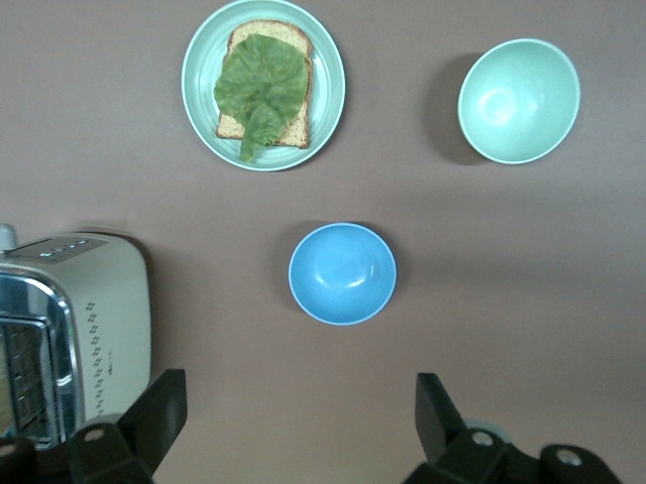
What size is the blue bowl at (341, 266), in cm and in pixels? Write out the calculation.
Real span ≈ 13.6 cm
Opposite edges: (289, 274), (396, 274)
Apparent span = 396 - 289 = 107 px
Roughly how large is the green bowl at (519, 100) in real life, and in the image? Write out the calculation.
Real span ≈ 13.5 cm
Opposite edges: (519, 39), (519, 162)
Apparent span = 162 - 39 = 123 px
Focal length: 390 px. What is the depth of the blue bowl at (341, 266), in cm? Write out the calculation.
Depth = focal length · real span / apparent span = 390 · 13.6 / 107 = 49.6 cm
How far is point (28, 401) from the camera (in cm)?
42.8
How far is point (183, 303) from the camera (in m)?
0.57
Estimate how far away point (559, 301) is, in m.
0.55
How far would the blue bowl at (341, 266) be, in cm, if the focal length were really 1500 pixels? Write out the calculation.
Depth = focal length · real span / apparent span = 1500 · 13.6 / 107 = 190.7 cm
